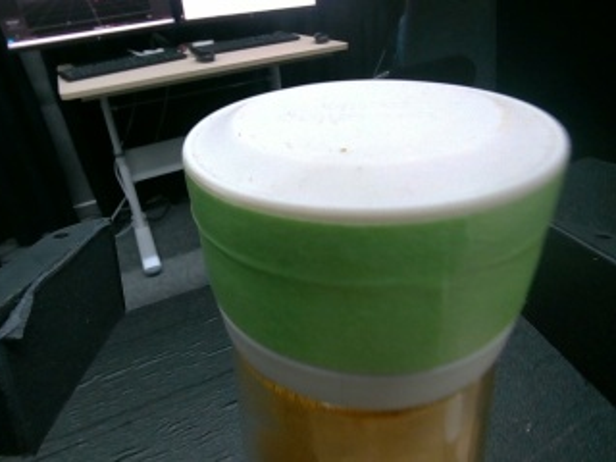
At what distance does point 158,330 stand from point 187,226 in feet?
5.28

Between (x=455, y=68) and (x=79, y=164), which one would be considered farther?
(x=79, y=164)

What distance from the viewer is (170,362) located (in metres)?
0.25

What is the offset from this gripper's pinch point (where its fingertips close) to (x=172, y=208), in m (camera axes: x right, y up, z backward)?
(-0.655, 0.113, -1.857)

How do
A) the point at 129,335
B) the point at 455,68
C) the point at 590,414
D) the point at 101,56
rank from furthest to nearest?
1. the point at 101,56
2. the point at 455,68
3. the point at 129,335
4. the point at 590,414

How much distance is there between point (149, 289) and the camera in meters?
1.46

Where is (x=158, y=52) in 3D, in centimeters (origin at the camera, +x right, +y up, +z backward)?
(-60.6, 72.2, -166.0)

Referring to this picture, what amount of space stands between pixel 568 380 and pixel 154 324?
246 millimetres

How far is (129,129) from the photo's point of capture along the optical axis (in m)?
1.81

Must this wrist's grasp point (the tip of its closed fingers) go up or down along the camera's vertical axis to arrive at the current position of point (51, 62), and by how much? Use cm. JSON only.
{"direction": "up", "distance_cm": 69.5}

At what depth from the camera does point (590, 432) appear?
7.71 inches

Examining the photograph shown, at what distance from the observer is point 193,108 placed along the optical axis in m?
1.90

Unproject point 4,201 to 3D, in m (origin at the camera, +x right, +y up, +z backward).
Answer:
(-1.304, 0.128, -1.720)

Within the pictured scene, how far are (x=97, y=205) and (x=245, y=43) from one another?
39.72 inches

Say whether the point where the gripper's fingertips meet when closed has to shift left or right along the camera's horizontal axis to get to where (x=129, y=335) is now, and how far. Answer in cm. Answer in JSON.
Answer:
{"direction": "left", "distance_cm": 12.3}

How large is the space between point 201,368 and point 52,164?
1877 mm

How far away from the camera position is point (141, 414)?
22.3cm

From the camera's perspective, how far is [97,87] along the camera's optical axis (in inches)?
52.70

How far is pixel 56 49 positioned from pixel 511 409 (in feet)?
6.49

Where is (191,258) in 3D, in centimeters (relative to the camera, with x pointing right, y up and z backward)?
(-45.6, -10.9, -161.1)

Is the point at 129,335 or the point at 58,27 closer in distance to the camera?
the point at 129,335

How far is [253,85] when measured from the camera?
200.7cm

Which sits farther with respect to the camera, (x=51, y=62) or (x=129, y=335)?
(x=51, y=62)

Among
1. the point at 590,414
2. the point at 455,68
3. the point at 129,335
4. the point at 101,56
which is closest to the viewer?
the point at 590,414

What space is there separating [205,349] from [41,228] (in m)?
1.93

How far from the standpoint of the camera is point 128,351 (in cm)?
26.0

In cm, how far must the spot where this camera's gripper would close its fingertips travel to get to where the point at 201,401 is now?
15.5
